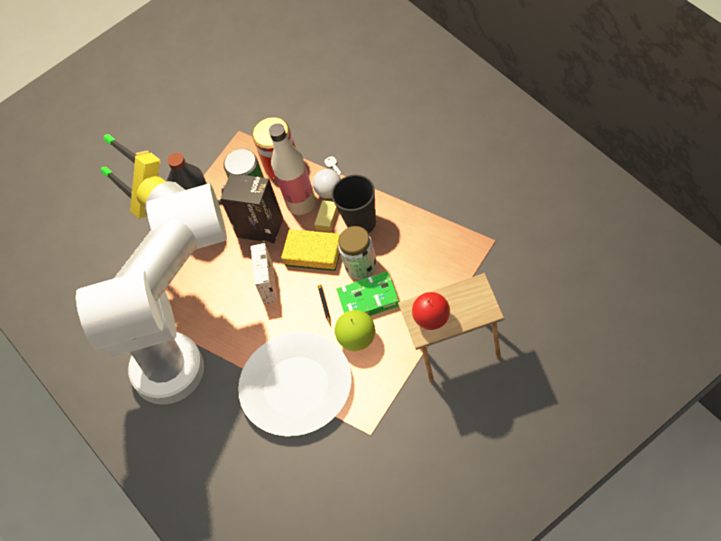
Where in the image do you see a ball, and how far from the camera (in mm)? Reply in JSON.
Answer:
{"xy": [325, 182], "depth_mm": 2382}

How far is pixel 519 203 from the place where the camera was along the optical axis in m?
2.355

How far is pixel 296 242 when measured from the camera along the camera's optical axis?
2.347 meters

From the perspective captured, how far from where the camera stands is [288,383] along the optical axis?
7.289 feet

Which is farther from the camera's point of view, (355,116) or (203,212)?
(355,116)

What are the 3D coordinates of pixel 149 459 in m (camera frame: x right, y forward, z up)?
(-0.373, 2.191, -0.333)

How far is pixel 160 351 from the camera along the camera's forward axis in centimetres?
214.8

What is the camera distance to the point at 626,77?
7.015ft

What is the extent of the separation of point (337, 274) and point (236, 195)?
0.785ft

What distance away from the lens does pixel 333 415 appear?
216.1 cm

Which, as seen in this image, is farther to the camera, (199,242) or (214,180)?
(214,180)

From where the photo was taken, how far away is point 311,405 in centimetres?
219.2

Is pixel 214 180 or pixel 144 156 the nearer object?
pixel 144 156

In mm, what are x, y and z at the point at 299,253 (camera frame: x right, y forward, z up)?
(-114, 2332, 31)

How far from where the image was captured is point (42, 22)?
12.187 feet

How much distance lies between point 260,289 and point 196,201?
266 mm

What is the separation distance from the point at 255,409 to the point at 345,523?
267mm

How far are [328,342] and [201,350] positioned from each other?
9.54 inches
